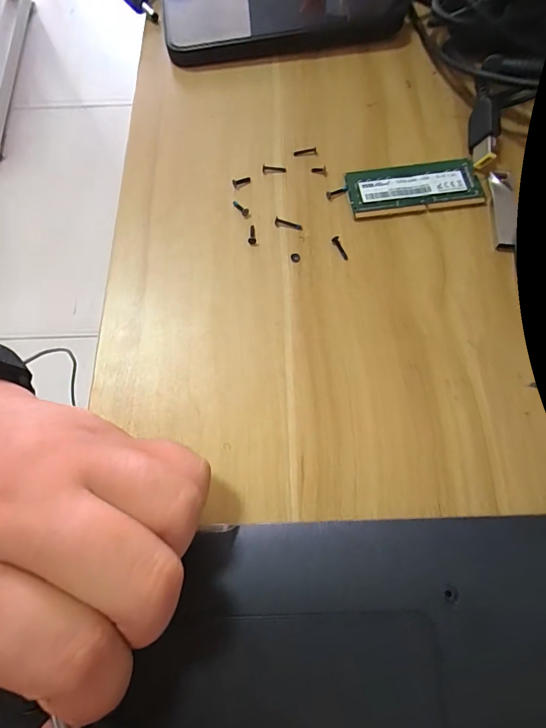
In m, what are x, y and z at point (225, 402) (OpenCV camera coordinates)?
(-0.021, 0.017, 0.178)

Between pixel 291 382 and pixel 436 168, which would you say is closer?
pixel 291 382

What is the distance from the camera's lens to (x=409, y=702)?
11.5cm

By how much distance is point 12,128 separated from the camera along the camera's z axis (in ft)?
4.161

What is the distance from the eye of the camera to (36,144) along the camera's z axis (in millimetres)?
1262

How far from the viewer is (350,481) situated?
0.539ft

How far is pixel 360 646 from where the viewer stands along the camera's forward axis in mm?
122

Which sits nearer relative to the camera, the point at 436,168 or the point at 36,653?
the point at 36,653

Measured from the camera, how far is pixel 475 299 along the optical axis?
18.9cm

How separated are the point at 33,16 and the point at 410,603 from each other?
1840 millimetres

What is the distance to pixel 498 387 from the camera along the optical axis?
0.176 metres

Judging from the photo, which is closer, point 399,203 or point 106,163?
point 399,203

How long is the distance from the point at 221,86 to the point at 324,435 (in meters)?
0.219

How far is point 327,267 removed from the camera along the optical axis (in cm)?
20.0

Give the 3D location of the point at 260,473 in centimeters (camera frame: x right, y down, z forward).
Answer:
(-0.5, 4.5, 16.6)

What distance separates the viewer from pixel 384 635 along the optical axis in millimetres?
122

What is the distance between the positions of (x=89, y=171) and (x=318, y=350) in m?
1.428

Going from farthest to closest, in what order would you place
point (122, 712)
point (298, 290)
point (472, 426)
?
1. point (298, 290)
2. point (472, 426)
3. point (122, 712)

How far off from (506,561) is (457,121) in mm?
232

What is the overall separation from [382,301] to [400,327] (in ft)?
0.052

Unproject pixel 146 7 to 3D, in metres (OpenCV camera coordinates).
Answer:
(-0.082, -0.230, 0.260)

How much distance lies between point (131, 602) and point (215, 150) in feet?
0.716

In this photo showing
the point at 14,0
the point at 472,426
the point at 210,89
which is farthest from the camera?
the point at 14,0
